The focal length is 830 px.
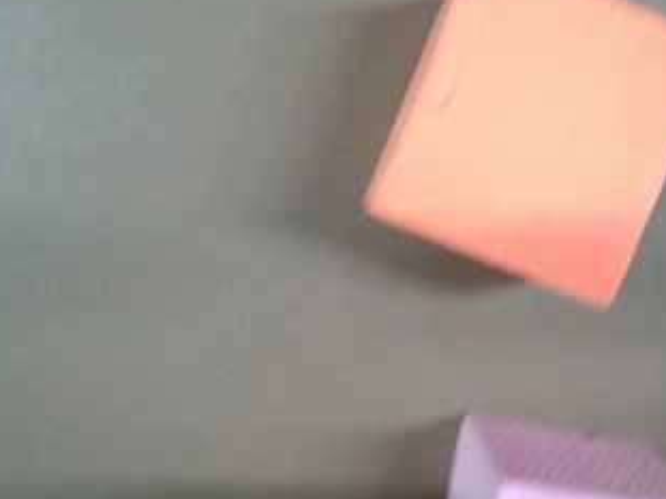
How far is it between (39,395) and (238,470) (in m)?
0.061

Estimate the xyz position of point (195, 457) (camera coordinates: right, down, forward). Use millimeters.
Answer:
(-41, 63, 249)

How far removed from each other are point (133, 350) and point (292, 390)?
47mm

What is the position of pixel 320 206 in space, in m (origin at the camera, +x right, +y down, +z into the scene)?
(-0.003, -0.012, 0.244)

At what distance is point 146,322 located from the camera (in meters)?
0.247

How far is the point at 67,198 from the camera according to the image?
0.245 metres

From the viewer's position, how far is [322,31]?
24.1 centimetres

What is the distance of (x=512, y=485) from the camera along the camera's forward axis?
0.622 feet

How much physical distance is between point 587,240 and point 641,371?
0.082 m

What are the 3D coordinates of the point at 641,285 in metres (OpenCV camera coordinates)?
(0.094, 0.011, 0.244)

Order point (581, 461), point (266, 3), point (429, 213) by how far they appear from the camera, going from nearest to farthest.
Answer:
point (429, 213), point (581, 461), point (266, 3)

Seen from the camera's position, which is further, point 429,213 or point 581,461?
point 581,461

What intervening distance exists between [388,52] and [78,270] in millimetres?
107

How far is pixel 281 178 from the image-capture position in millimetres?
243

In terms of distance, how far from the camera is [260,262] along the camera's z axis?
0.804 ft

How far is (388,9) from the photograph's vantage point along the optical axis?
9.45 inches

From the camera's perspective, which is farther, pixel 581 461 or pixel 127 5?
pixel 127 5

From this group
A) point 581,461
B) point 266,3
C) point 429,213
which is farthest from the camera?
point 266,3

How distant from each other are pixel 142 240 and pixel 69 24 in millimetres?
60

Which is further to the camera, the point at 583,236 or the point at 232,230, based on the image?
the point at 232,230

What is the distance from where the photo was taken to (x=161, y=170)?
24.4 cm

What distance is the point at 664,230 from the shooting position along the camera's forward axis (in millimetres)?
243

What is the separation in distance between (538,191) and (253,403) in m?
0.111
